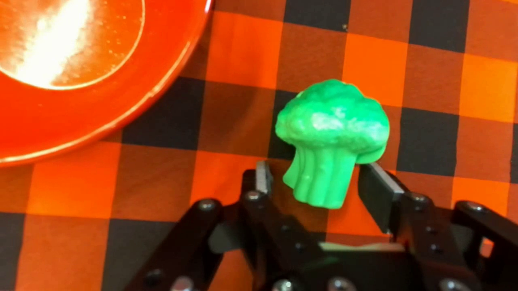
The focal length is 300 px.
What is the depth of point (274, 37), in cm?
17.8
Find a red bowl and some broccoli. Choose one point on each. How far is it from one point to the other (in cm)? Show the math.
Red bowl: at (96, 53), depth ≈ 16.1 cm
Broccoli: at (332, 123), depth ≈ 12.1 cm
Gap in the image plane ≈ 12.5 cm
Depth gap = 16.1 - 12.1 = 4.0 cm
Total distance = sqrt(gap in the image plane^2 + depth gap^2) = sqrt(12.5^2 + 4.0^2) = 13.1 cm
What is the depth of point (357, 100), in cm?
12.6
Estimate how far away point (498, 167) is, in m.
0.198
